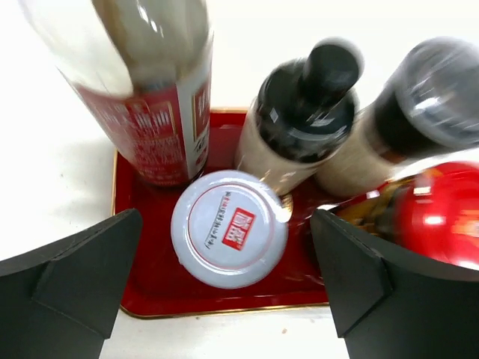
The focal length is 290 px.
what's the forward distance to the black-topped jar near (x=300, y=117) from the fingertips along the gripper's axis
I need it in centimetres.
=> 4.3 cm.
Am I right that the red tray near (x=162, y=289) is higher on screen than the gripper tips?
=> No.
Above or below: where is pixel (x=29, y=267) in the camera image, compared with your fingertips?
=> Below.
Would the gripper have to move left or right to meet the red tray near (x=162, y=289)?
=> Left.
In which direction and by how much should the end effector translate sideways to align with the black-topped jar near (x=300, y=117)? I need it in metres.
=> Right: 0.040 m.
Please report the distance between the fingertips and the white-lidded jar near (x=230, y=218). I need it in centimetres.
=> 0.6 cm.
